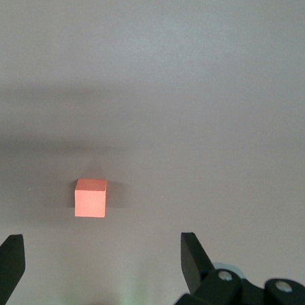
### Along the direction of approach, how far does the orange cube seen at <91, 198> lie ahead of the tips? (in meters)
0.37 m.

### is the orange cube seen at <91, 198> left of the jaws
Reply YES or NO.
YES.

